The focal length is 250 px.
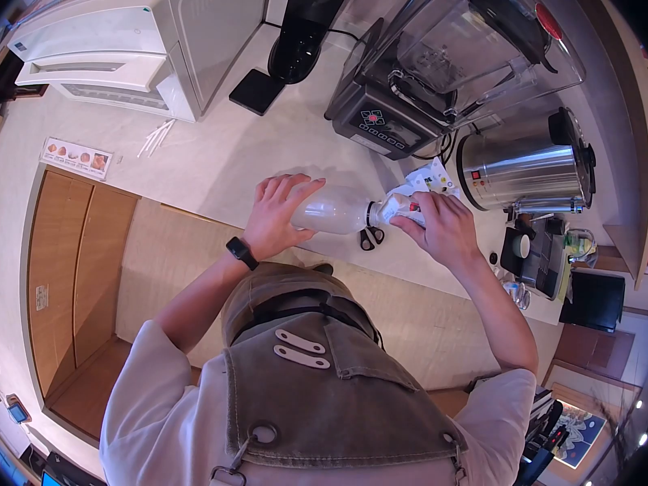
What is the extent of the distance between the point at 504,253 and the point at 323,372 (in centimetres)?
86.3

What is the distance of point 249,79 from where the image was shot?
19.42 inches

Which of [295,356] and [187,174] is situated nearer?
[295,356]

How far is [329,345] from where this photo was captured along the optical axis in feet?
0.99

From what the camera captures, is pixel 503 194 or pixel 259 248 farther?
pixel 503 194

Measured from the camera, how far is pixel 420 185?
0.50m

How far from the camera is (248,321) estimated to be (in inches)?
15.79

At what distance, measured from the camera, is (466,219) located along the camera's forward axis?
322 millimetres

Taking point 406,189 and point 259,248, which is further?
point 406,189

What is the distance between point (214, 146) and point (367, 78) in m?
0.34

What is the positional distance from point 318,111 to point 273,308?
45.2 centimetres

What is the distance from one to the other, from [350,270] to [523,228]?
3.704 feet

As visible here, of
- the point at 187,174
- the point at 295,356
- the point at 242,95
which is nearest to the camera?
the point at 295,356

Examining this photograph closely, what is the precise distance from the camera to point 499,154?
20.26 inches

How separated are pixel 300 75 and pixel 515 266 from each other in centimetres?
98.8

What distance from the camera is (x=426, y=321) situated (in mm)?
1782

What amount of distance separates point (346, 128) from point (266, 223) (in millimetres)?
263

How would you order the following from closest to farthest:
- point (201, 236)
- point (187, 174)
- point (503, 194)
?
point (187, 174) → point (503, 194) → point (201, 236)

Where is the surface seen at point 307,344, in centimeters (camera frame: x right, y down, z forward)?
(-1.9, 12.3, 28.4)

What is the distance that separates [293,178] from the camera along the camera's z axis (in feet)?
1.35

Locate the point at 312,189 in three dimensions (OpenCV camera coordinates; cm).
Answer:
(-1.8, -8.5, 39.3)

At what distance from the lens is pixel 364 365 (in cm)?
25.3

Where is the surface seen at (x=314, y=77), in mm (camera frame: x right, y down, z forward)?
(-20, -413, 524)
